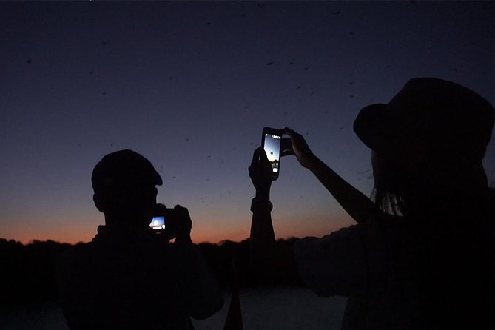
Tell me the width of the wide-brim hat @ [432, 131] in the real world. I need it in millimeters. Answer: About 300 mm across.
